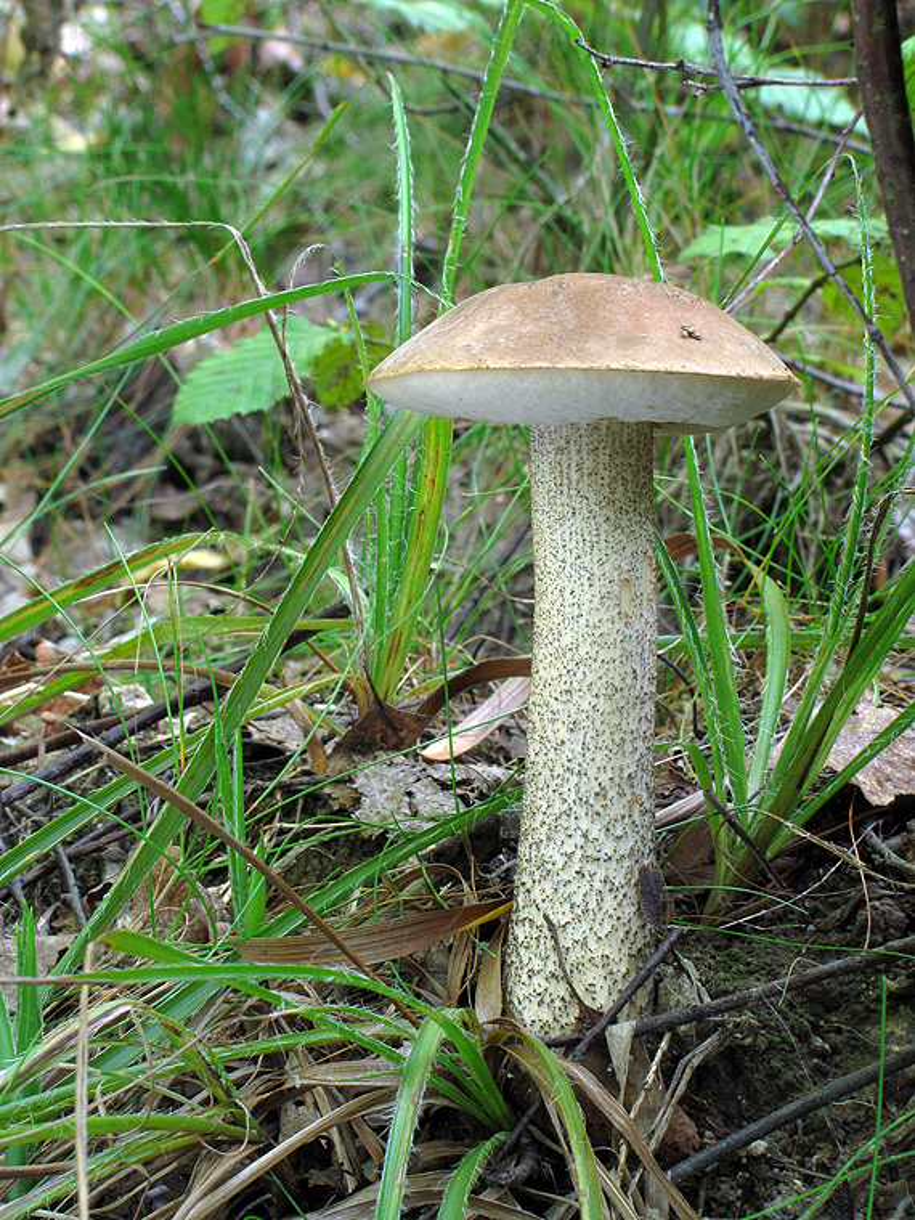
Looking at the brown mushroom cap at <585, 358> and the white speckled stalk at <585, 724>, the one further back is the white speckled stalk.
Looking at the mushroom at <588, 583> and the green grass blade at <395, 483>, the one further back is the green grass blade.
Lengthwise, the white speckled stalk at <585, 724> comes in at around 13 cm.
